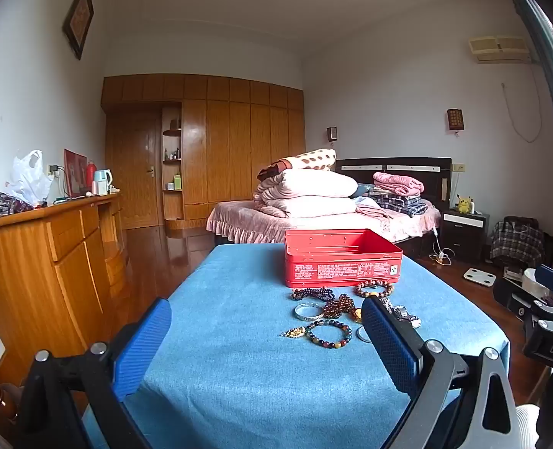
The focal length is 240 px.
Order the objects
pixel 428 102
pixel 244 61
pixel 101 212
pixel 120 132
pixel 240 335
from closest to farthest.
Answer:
pixel 240 335 < pixel 101 212 < pixel 428 102 < pixel 120 132 < pixel 244 61

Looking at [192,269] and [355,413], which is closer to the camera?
[355,413]

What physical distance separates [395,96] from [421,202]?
164.5 centimetres

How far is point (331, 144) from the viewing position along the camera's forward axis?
3728mm

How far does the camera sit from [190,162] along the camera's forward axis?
336.2 cm

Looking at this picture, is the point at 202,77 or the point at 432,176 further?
the point at 202,77

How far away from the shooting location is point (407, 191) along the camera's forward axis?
1787 mm

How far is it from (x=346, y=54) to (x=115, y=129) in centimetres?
404.9

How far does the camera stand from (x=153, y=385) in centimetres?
19.5

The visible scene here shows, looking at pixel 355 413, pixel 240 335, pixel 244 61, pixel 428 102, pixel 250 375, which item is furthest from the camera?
pixel 244 61

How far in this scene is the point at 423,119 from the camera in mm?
2267

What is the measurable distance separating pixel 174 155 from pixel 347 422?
12.550 ft

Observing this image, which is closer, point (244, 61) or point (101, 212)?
point (101, 212)

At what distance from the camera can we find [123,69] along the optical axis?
249.1cm

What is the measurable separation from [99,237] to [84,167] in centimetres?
152.9

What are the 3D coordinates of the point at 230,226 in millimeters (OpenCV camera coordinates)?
(-417, 13, 2109)

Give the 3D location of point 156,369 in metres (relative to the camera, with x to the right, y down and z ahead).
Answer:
(-0.140, 0.172, 0.213)

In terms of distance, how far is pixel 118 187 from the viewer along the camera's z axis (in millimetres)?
3266

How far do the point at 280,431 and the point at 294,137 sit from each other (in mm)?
4423

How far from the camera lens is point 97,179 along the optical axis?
63.22 inches

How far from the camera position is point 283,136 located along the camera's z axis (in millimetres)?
4077

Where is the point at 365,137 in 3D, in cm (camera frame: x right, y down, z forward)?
(129.9, -126.8, 310.4)

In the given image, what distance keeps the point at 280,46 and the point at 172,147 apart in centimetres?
280.6
